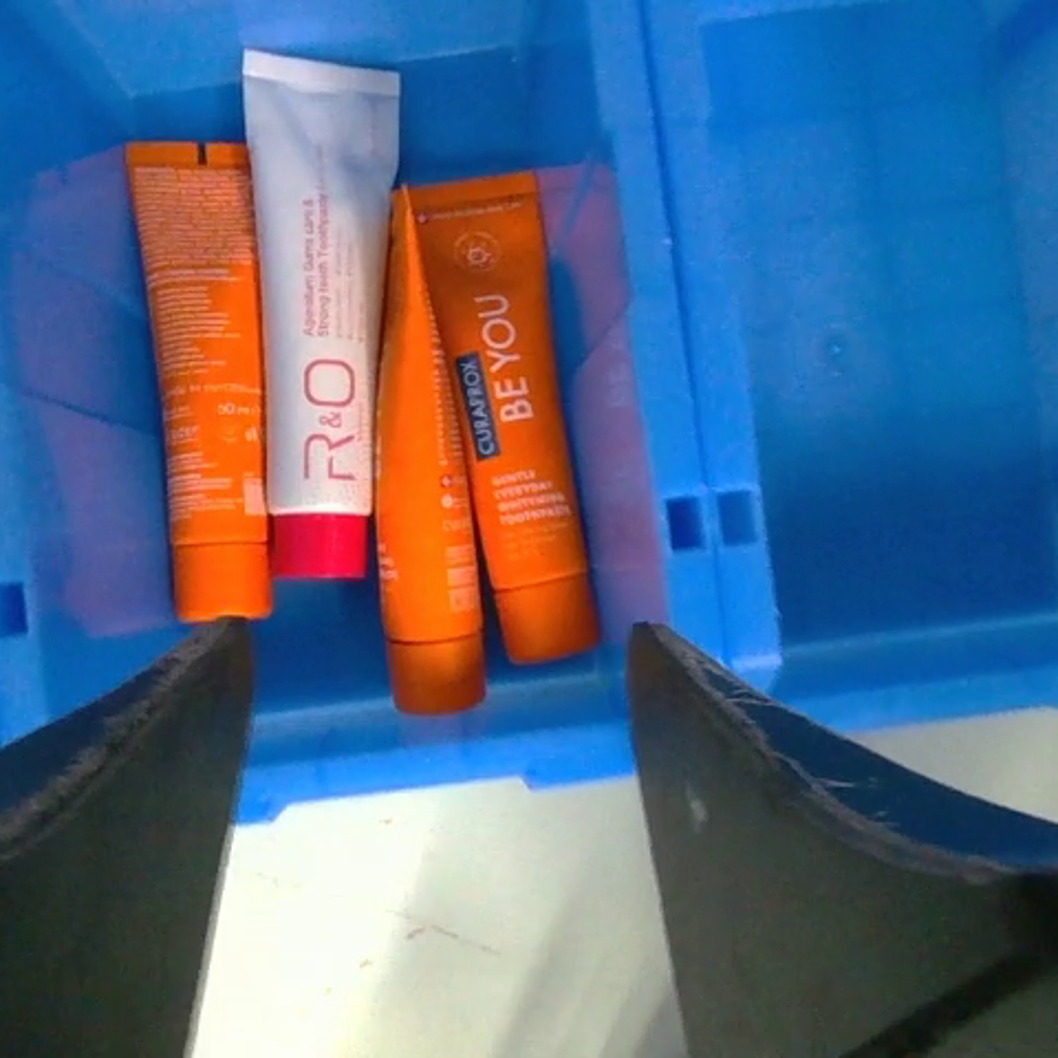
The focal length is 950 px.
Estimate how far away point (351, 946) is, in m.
0.310
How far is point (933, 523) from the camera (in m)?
0.303
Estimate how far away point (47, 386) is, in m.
0.219
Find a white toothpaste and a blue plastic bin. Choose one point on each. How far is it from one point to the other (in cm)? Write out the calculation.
White toothpaste: pixel (318, 104), depth ≈ 28.8 cm
Blue plastic bin: pixel (955, 230), depth ≈ 30.3 cm
Offset across the image ≈ 20.6 cm
Depth offset = 30.3 - 28.8 = 1.5 cm
Distance = √(offset across the image² + depth offset²) = √(20.6² + 1.5²) = 20.7 cm
